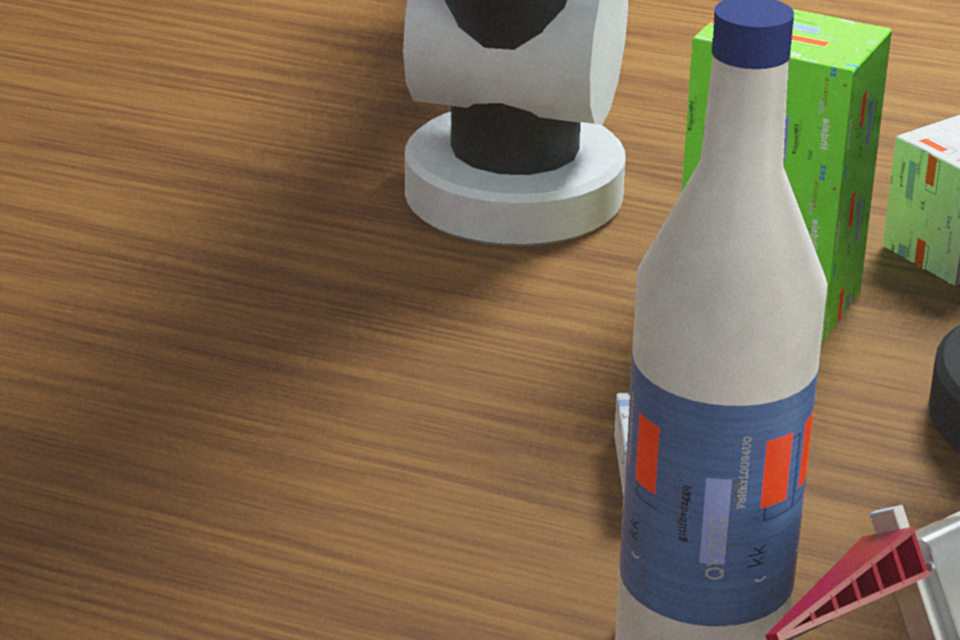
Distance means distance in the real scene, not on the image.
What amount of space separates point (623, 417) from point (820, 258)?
6.58 inches

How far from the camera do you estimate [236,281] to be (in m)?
1.244

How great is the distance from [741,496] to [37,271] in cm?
52.5

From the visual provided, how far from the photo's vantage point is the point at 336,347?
1183 mm

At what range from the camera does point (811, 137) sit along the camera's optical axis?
114.1cm

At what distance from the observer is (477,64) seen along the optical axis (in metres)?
1.245

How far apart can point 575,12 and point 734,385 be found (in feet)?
1.390

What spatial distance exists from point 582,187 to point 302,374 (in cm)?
22.4

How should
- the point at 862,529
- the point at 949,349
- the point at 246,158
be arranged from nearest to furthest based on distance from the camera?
the point at 862,529 → the point at 949,349 → the point at 246,158

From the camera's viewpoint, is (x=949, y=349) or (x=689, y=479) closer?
(x=689, y=479)

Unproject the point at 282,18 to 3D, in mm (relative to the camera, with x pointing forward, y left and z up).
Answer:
(1581, 143, 219)

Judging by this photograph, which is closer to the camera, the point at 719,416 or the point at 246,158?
the point at 719,416

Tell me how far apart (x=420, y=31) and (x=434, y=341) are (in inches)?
7.33

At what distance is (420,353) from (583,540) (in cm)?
18.8

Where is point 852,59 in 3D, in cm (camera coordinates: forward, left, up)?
(112.6, -19.3, 13.5)

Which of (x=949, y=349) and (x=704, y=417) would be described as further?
(x=949, y=349)

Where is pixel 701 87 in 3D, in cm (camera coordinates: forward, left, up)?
(115.8, -11.8, 12.4)

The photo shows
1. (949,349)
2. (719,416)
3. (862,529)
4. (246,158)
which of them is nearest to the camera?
(719,416)

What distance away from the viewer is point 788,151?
3.776ft

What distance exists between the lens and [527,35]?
122.7 centimetres

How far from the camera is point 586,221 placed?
1.290 meters

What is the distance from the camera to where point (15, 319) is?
120.3cm

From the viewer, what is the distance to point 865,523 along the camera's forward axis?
104.9 cm
